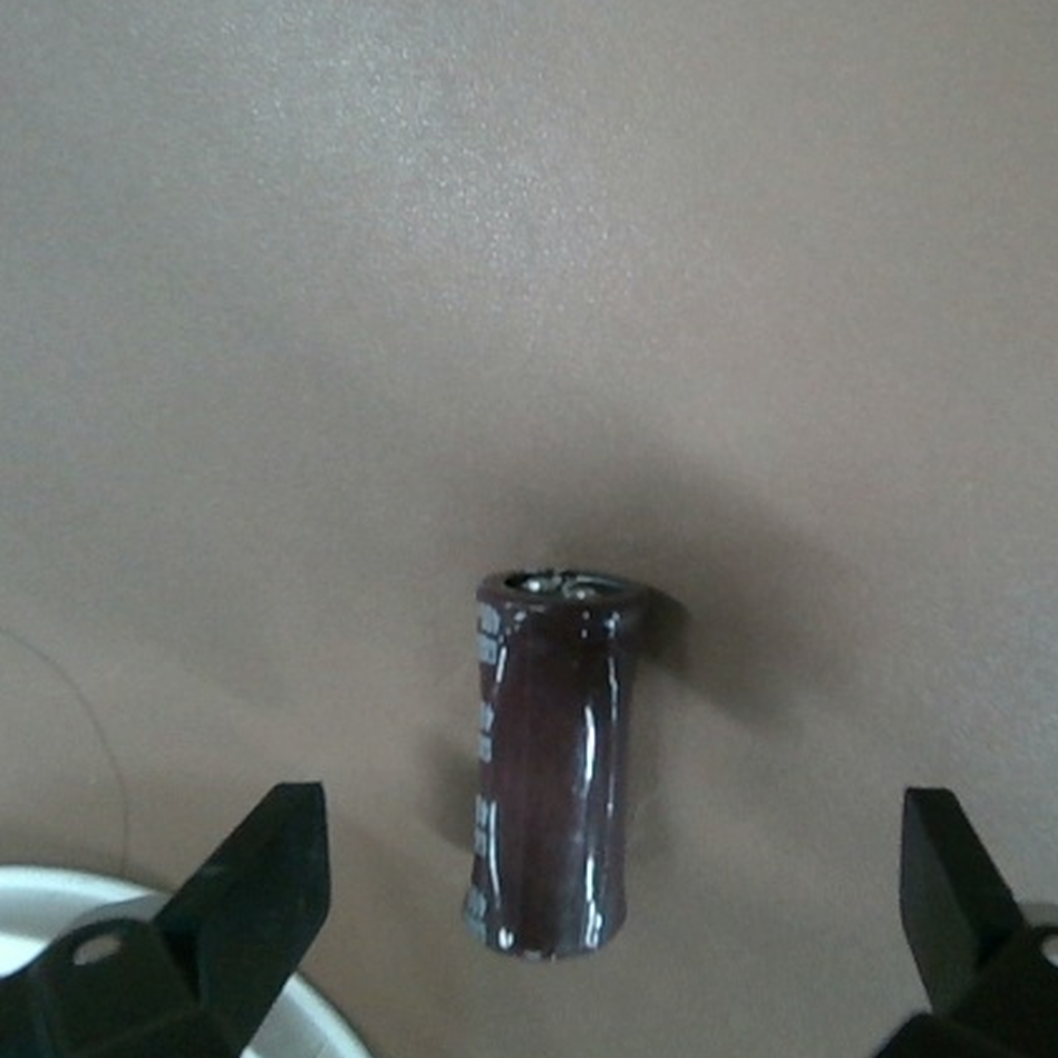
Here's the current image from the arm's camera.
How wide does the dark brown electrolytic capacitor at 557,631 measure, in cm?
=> approximately 2.4 cm
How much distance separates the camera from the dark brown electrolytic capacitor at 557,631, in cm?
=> approximately 16.0 cm
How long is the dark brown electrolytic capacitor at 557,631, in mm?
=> approximately 64 mm
